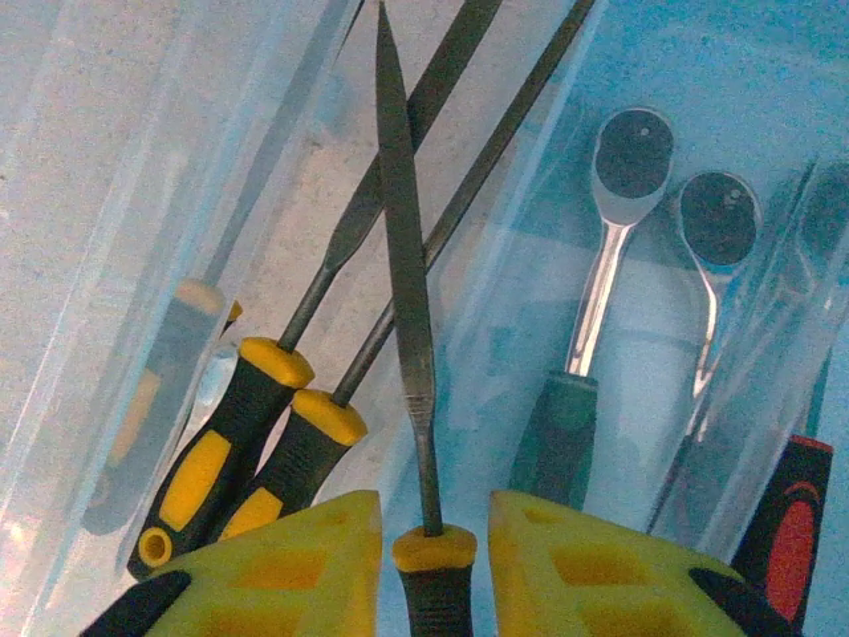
Scrolling through this picture from its upper end, which of the packed screwdrivers at pixel x=239, y=438 or the file at pixel x=405, y=266 do you come across first? Answer: the file
In the camera image, which way should you move to go from the file at pixel x=405, y=266 toward the packed screwdrivers at pixel x=239, y=438, right or left? Answer: left
Would sliding the file at pixel x=405, y=266 a little leftward in the image bring it nearer to the packed screwdrivers at pixel x=239, y=438? Answer: yes
